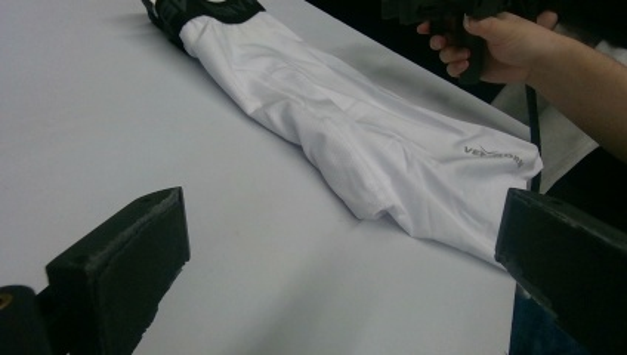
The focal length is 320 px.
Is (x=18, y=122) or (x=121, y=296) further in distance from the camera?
(x=18, y=122)

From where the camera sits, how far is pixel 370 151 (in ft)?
0.813

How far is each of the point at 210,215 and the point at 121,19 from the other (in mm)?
258

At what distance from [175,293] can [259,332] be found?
45 mm

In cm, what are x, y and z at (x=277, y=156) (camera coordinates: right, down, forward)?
(-2.8, -1.7, 25.0)

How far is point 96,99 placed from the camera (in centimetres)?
22.9

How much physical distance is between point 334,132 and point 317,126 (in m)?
0.015

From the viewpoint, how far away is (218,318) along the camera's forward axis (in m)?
0.153

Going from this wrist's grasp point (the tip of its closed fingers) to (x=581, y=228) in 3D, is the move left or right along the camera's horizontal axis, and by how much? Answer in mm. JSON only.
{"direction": "right", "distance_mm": 47}

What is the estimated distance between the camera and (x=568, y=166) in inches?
27.47

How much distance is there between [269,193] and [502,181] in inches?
9.33

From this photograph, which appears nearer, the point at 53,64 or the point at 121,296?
the point at 121,296

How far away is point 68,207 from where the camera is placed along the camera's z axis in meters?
0.168

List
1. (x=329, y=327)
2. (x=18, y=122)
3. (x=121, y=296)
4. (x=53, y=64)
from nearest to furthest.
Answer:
1. (x=121, y=296)
2. (x=329, y=327)
3. (x=18, y=122)
4. (x=53, y=64)

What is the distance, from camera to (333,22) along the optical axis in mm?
530

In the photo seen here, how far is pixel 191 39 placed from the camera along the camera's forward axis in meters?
0.282

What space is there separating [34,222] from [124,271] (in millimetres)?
139

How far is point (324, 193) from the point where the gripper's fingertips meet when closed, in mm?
123

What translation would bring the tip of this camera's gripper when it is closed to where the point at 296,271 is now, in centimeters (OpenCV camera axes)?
(-1.9, 4.6, 7.1)

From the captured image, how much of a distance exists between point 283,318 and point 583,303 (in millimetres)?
129

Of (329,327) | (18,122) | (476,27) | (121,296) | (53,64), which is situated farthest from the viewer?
(476,27)

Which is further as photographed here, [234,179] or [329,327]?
[234,179]

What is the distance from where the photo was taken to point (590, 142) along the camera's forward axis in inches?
25.60

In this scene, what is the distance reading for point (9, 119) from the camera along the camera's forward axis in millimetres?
195

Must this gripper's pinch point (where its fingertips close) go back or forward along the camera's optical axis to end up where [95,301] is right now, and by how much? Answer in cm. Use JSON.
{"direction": "back", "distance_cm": 5.9}

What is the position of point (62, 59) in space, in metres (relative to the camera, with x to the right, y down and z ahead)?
(-0.196, -0.092, 0.249)

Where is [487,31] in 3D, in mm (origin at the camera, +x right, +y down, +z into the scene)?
(184, -155, 338)
